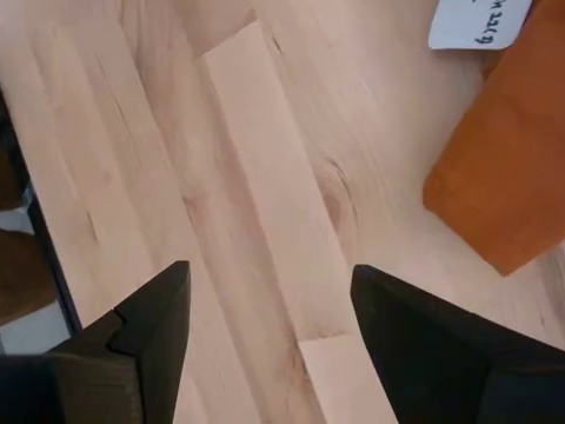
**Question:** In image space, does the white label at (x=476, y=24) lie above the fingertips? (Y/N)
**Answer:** Y.

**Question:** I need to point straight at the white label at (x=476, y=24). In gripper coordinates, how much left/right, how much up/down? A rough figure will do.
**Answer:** It's 9 centimetres to the right and 8 centimetres up in the gripper's frame.

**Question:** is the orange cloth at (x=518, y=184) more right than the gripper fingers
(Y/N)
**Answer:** Y.

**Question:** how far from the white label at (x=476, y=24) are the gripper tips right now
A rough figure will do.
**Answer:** Something like 15 centimetres.

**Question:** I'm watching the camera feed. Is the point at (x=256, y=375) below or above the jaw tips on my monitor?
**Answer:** The point at (x=256, y=375) appears below the jaw tips in the photo.

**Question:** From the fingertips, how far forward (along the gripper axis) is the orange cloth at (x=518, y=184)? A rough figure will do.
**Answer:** Looks like 5 centimetres.

